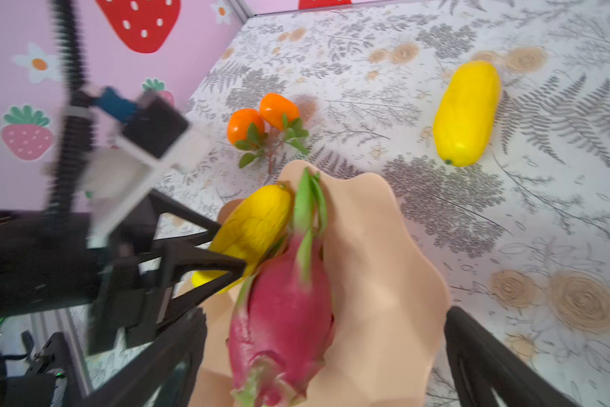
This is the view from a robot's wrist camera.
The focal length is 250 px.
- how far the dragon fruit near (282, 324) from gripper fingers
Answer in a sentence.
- It's 4.0 inches.
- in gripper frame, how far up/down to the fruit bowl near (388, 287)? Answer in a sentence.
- The gripper's vertical error to the fruit bowl near (388, 287), expressed in its own frame, is 3.6 inches down.
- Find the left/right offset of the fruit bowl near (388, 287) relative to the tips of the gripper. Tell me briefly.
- Should be 2.3 inches to the right.
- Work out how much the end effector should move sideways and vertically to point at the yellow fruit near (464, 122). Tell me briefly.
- Approximately 5.1 inches to the right and 1.3 inches up.
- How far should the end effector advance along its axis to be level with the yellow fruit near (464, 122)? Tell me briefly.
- Around 6.2 inches forward.
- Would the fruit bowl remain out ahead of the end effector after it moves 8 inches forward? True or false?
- false
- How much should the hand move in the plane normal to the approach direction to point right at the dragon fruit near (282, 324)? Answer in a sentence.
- Aligning the claw with the dragon fruit near (282, 324) in the gripper's own frame takes 1.2 inches to the left and 3.2 inches down.
